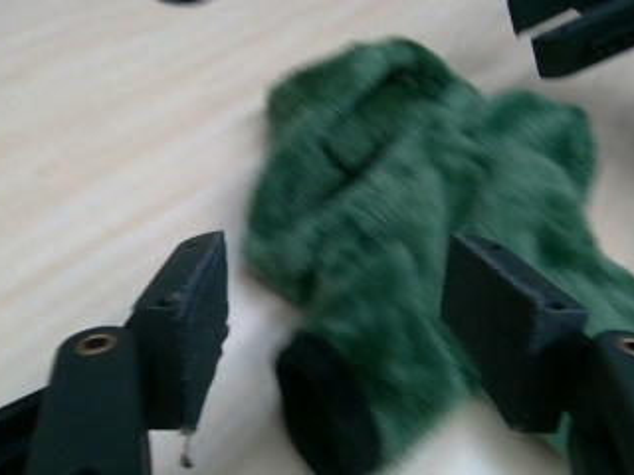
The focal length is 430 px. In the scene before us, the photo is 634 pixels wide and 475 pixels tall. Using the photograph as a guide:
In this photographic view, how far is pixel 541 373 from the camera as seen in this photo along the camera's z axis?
0.070m

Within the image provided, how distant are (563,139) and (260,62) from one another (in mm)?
174

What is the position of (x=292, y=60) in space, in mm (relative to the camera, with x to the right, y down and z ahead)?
(-16, -111, 268)

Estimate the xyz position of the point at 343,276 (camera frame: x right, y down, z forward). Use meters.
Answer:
(0.008, 0.012, 0.137)

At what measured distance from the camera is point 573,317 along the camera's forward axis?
0.068 meters

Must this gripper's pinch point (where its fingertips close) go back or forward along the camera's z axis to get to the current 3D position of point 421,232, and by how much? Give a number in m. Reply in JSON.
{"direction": "forward", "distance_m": 0.029}

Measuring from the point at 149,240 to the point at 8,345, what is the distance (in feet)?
0.203

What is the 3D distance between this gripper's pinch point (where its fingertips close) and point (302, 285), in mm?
43

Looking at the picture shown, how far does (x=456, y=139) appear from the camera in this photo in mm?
164

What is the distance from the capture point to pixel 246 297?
0.558 feet

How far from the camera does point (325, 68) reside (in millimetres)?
186

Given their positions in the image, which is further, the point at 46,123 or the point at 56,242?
the point at 46,123

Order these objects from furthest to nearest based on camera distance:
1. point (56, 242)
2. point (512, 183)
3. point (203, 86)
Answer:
point (203, 86)
point (56, 242)
point (512, 183)

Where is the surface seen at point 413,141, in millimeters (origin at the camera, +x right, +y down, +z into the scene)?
(36, -36, 162)

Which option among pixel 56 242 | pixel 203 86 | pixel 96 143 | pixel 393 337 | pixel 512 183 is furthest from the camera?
pixel 203 86

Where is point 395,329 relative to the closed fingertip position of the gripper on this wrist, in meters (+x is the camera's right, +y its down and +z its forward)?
(0.018, 0.020, 0.014)

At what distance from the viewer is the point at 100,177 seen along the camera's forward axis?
0.192 m

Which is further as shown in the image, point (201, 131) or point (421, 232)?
point (201, 131)

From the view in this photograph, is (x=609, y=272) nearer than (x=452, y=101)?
Yes

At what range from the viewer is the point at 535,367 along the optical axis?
70 mm

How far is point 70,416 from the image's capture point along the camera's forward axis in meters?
0.054

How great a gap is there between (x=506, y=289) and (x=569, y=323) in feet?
0.037

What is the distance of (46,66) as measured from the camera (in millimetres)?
229

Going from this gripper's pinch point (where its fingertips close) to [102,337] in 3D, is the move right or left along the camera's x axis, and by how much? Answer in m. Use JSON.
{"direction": "left", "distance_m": 0.040}

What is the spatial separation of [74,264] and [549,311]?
0.541 ft

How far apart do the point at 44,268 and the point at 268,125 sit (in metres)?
0.123

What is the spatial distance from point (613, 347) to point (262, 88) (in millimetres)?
222
